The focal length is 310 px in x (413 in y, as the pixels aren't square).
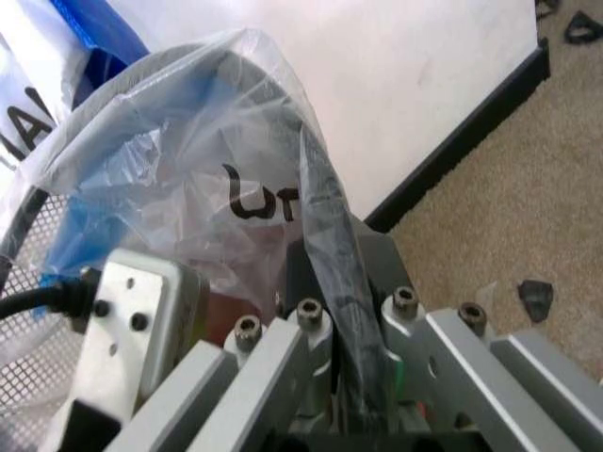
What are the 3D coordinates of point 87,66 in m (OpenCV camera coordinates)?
(-0.174, -0.100, 0.248)

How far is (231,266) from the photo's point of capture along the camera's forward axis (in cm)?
15.3

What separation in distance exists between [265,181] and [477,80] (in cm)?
48.5

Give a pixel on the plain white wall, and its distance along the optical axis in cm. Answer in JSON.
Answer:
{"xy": [406, 67], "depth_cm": 43.5}

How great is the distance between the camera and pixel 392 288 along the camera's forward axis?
98 millimetres

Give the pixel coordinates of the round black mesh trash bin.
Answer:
[28, 282]

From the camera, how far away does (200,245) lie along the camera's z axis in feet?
0.482

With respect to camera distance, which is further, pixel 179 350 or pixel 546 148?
pixel 546 148

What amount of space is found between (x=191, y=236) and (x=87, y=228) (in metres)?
0.058

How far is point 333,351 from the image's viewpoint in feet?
0.301

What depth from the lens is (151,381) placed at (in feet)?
0.376

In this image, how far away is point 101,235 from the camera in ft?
0.509

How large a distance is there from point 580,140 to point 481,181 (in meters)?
0.127

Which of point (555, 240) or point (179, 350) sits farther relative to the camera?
point (555, 240)

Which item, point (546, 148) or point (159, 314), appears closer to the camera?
point (159, 314)

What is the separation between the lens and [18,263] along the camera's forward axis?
16.2 cm

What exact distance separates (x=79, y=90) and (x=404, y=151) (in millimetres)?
433

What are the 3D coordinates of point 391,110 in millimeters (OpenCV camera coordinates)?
(139, -133, 459)

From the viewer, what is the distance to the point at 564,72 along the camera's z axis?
488 millimetres
